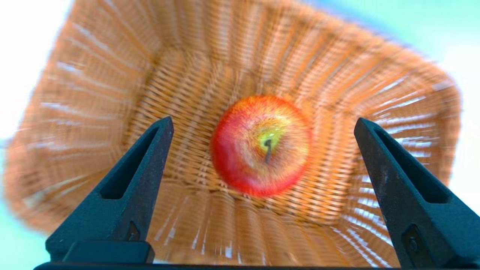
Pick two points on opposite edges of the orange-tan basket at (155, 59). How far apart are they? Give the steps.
Actual size ~ 30.9 cm
Edges: (20, 126), (457, 136)
Apparent size = sqrt((457 - 20)**2 + (136 - 126)**2) = 437 px
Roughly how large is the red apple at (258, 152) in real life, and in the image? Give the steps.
Actual size ~ 7.7 cm
Edges: (246, 193), (276, 97)
Apparent size = sqrt((276 - 246)**2 + (193 - 97)**2) = 101 px
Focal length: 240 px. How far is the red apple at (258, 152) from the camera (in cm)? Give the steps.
Depth = focal length * actual size / apparent size = 240 * 7.7 / 101 = 18.3 cm
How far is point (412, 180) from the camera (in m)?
0.09
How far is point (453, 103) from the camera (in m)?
0.20
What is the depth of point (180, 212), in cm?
19.1
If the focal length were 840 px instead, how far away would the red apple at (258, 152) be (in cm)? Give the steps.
Depth = focal length * actual size / apparent size = 840 * 7.7 / 101 = 64.0 cm
